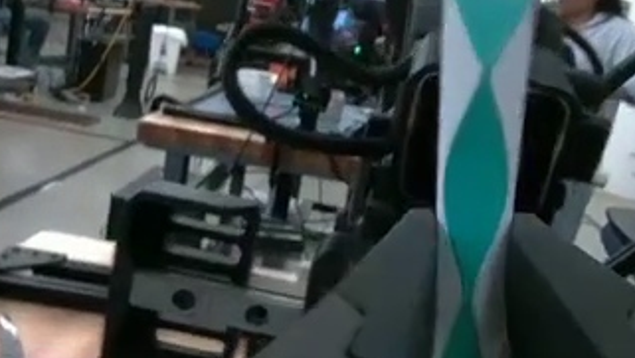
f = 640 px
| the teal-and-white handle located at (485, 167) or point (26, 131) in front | teal-and-white handle located at (485, 167) |
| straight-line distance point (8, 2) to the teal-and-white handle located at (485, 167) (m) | 6.3 |
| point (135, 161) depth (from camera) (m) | 4.6 |
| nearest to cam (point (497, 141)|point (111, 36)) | point (497, 141) |
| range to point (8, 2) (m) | 5.6 |
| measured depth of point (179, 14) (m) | 5.3 |
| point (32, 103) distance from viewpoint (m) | 5.6 |
